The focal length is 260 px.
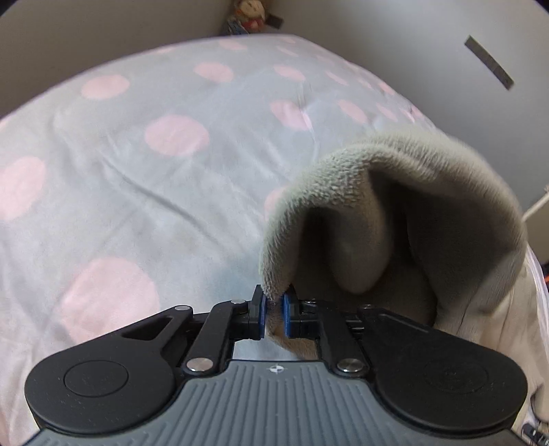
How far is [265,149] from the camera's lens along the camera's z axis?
0.913 feet

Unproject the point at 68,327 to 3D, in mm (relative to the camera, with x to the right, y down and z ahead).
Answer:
(-135, 63, 115)

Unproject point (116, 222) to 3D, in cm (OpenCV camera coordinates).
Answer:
(-12.2, -0.5, 16.7)

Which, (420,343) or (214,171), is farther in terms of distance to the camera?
(214,171)

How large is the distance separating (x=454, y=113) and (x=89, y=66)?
208.0 centimetres

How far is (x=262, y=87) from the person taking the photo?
14.42 inches

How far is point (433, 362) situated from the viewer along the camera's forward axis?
2.13 inches

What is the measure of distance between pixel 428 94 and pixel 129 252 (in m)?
1.777

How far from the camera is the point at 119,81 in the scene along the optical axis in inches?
10.03

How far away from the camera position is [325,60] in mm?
646

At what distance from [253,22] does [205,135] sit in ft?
5.251

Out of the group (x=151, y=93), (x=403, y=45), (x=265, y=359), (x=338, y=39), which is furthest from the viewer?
(x=338, y=39)

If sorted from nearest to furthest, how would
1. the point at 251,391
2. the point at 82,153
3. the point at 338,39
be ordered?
the point at 251,391 → the point at 82,153 → the point at 338,39

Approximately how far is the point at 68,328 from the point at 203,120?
0.811ft

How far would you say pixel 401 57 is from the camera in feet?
3.930

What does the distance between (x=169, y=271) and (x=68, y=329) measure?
3.43 inches

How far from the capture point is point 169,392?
1.86 inches

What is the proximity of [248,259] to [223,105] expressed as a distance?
0.705ft

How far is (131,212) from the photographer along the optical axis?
17.7 cm

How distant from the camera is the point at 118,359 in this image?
5.5 centimetres

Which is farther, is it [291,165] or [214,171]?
[291,165]

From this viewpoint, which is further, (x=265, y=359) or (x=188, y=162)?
(x=188, y=162)

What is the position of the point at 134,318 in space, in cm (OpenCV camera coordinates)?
(-9.2, 5.8, 14.0)
